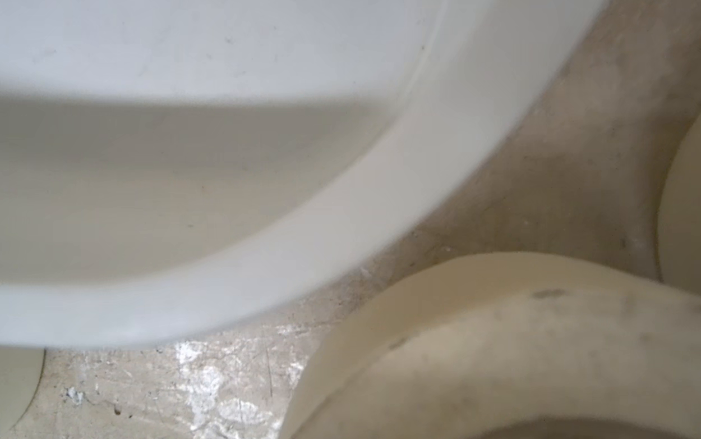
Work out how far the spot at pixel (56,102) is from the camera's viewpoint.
140 millimeters
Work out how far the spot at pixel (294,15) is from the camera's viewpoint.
132 millimeters
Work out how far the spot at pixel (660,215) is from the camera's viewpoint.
128 millimeters
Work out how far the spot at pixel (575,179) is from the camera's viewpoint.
131 millimeters
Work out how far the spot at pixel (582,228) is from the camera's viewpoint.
131 millimeters
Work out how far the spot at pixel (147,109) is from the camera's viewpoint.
137 millimeters
